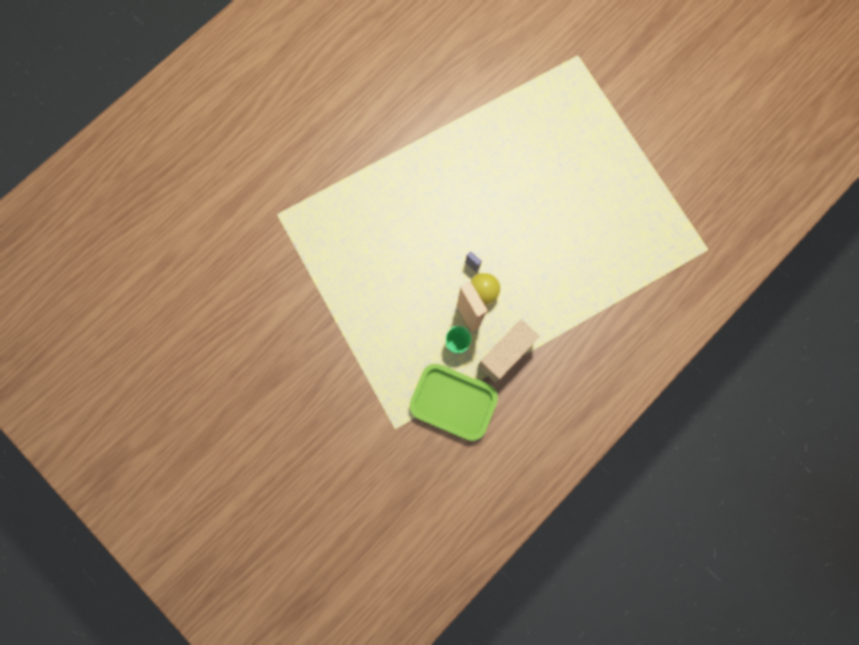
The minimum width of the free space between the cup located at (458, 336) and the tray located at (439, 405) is 27 millimetres.
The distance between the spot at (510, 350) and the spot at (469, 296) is 128 millimetres.
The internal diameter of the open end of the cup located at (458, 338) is 42 millimetres.
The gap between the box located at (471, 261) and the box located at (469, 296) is 55 millimetres.
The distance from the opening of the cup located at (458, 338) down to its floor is 45 millimetres.
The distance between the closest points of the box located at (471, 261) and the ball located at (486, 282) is 10 millimetres.
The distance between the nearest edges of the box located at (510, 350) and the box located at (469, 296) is 43 millimetres.
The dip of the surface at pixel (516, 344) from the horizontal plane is 0°.
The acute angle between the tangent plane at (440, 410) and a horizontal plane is 0°.
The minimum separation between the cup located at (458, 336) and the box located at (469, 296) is 11 millimetres.
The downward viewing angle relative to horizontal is 80°.
